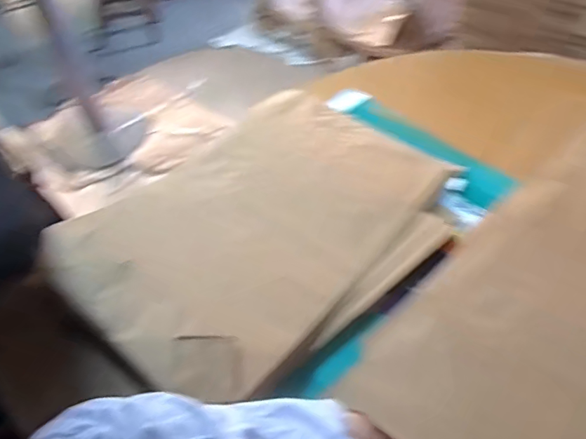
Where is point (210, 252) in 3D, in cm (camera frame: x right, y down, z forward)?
(-11.7, 4.6, 65.4)

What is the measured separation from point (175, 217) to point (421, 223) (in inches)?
15.26

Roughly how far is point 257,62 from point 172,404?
194.8cm

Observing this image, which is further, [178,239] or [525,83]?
[525,83]

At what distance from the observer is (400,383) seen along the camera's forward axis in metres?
0.57

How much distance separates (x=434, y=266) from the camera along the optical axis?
0.71m

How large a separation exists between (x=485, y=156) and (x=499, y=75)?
7.09 inches

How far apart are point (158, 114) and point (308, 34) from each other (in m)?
0.85

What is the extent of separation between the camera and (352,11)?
85.42 inches

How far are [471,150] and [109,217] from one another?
2.498 feet

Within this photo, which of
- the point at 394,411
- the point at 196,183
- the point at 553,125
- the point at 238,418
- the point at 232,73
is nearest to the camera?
the point at 238,418

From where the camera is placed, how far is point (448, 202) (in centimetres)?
83.2

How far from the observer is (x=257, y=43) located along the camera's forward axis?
2354 mm

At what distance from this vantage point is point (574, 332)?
65.0cm

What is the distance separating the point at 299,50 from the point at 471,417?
206.8 cm

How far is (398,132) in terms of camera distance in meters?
1.02

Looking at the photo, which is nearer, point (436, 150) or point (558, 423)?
point (558, 423)

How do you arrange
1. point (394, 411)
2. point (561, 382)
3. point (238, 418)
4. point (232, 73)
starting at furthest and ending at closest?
point (232, 73), point (561, 382), point (394, 411), point (238, 418)

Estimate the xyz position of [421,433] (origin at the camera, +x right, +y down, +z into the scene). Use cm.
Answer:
(14.0, 23.5, 52.5)

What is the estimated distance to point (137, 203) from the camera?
2.353 feet

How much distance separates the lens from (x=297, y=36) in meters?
2.28

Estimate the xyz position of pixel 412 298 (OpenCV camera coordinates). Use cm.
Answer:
(16.6, 11.1, 66.8)

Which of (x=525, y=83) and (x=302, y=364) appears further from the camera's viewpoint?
(x=525, y=83)
